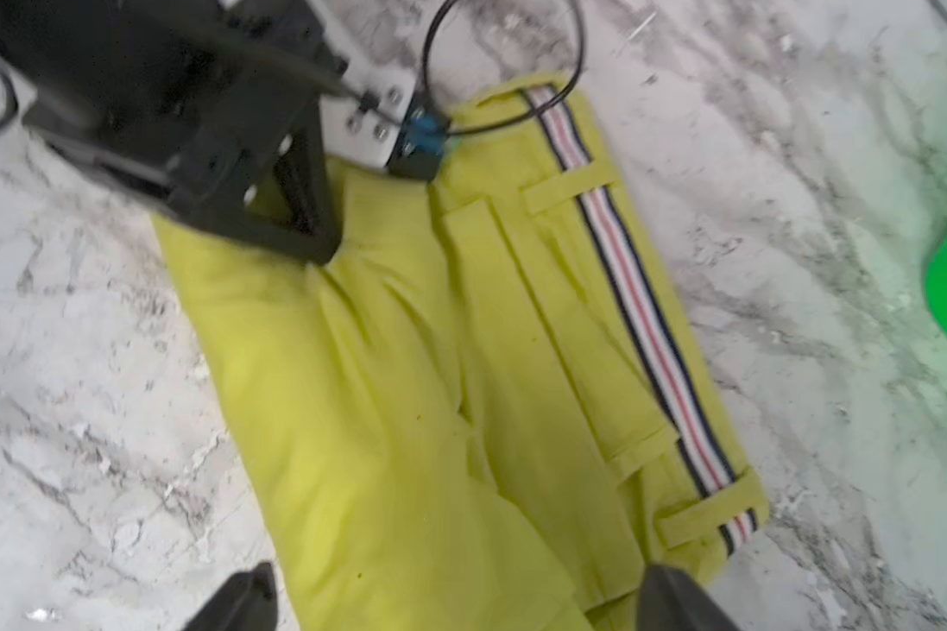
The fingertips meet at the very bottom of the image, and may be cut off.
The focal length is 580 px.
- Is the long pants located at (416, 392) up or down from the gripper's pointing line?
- In the gripper frame, pointing straight at the long pants located at (416, 392) requires the gripper to move down.
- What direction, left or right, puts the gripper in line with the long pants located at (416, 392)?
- I'm going with left.
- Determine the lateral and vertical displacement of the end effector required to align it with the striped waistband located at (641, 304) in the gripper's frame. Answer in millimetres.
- It's 106 millimetres to the right and 61 millimetres down.
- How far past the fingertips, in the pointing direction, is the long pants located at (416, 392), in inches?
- Around 5.3 inches to go.
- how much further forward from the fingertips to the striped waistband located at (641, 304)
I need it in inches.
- Still 8.2 inches.
